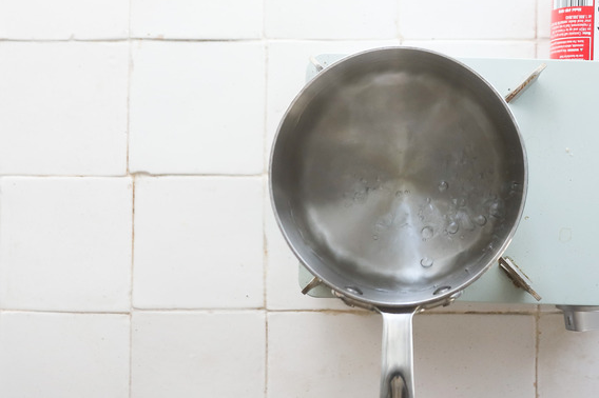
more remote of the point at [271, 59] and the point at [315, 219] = the point at [271, 59]
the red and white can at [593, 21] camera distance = 0.634m
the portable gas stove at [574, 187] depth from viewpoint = 0.622m
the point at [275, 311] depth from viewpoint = 0.701m
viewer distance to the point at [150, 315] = 0.702m
